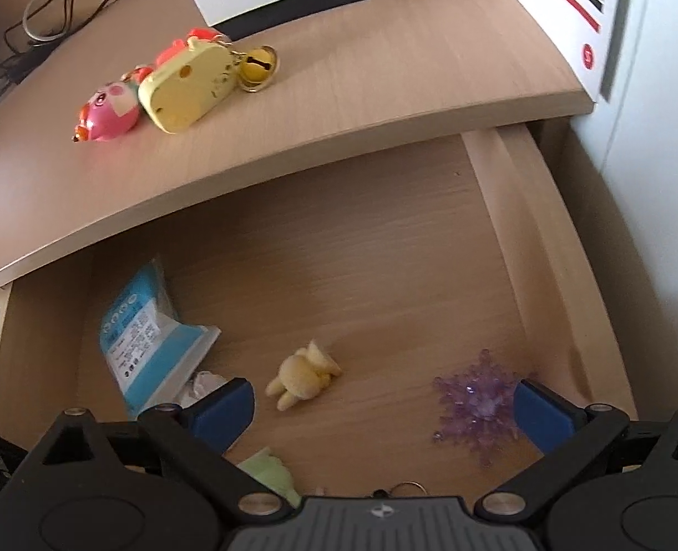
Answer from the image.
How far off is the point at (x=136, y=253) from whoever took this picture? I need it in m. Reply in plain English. The depth of the point at (x=136, y=253) is 0.366 meters.
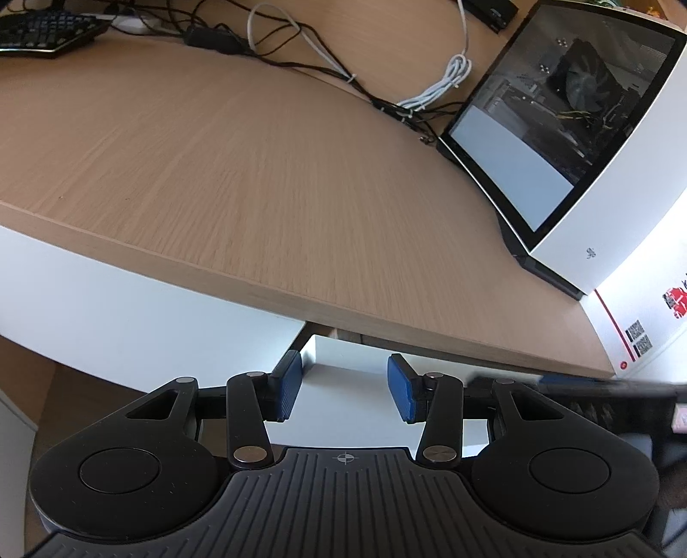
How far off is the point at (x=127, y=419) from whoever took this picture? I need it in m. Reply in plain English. The depth of the point at (x=127, y=419) is 0.064 meters.
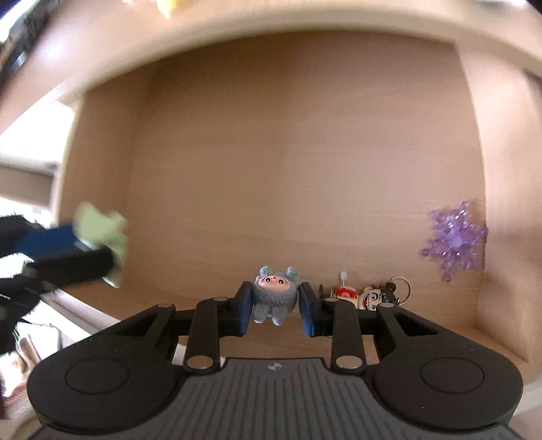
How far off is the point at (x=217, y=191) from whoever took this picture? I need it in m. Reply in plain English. The depth of the point at (x=217, y=191) is 0.237 meters.
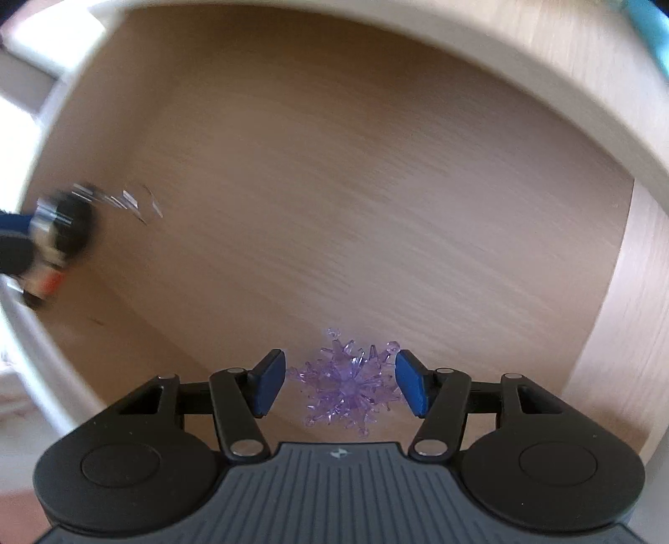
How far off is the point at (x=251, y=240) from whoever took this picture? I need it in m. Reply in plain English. The depth of the point at (x=251, y=240) is 0.181 meters.
